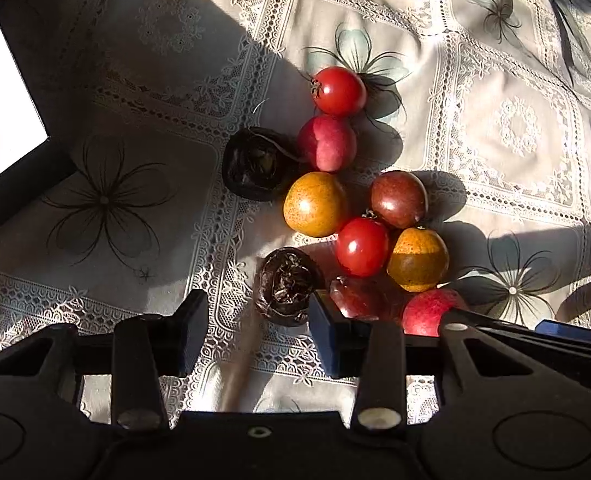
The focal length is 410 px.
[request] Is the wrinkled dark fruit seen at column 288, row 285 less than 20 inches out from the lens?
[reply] yes
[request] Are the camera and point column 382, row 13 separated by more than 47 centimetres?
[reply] no
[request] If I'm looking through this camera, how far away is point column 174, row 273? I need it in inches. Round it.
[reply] ~8 inches
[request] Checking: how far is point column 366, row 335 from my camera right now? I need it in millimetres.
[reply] ~104 millimetres
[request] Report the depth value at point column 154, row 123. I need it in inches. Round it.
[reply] ~9 inches
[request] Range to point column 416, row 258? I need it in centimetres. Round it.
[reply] ~22 centimetres
